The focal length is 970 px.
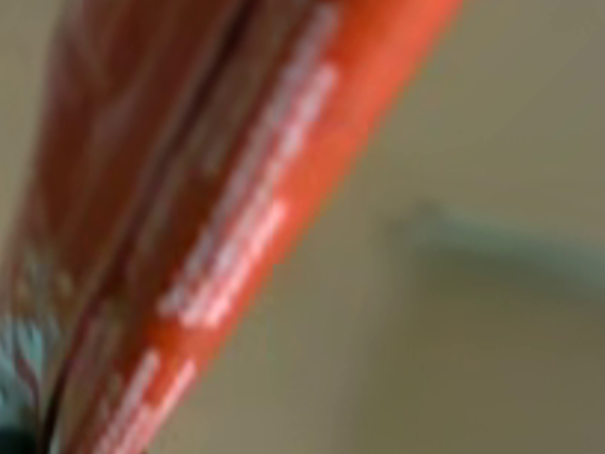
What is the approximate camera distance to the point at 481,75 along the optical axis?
1.940 feet

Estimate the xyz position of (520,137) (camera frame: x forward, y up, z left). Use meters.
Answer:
(0.635, 0.056, -0.129)

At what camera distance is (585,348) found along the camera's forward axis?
2.580 ft

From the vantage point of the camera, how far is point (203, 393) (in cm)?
57.3

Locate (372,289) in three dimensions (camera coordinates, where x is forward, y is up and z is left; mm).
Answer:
(757, -45, -47)

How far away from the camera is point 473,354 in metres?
0.81

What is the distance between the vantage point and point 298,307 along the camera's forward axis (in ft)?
2.14

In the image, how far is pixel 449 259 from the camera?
0.84m

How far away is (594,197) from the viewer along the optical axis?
2.195ft

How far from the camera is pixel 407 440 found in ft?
2.61

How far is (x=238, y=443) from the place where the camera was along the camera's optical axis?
0.63 meters
